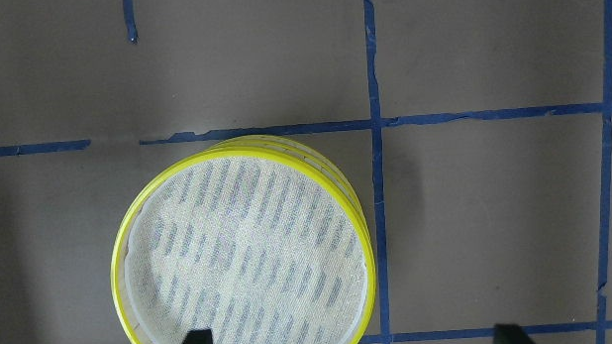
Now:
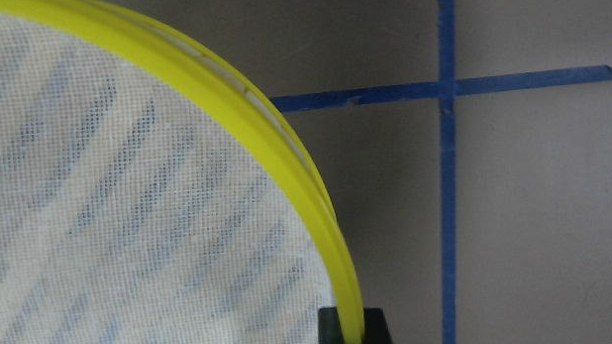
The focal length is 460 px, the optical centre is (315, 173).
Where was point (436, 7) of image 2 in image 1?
[603, 59]
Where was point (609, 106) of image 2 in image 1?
out of view
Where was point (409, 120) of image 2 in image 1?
[583, 126]
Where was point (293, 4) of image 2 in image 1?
[518, 55]
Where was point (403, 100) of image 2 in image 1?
[580, 113]
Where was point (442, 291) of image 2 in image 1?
[598, 239]
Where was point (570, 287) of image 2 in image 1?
out of view
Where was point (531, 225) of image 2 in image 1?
out of view
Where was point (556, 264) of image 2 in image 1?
out of view
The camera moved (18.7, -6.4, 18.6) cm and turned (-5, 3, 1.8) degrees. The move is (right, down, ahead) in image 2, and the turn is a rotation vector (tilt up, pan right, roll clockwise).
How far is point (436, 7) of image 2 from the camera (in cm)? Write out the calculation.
Match in image 1: (603, 59)
Lens distortion: small
With the camera's turn undone = (603, 59) rotated by (5, -3, -1.8) degrees = (573, 11)
Parallax in x = 573 - 436 = 137 px
Pixels from centre = 573 - 315 = 258 px
Depth = (focal length * move right - pixels from centre * move ahead) / parallax = (460 * 18.7 - 258 * 18.6) / 137 = (8602 - 4798.8) / 137 = 3803.2 / 137 = 27.8 cm
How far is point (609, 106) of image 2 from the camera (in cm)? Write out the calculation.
Match in image 1: out of view, so can't triangulate
Depth by eye: about 29.2 cm
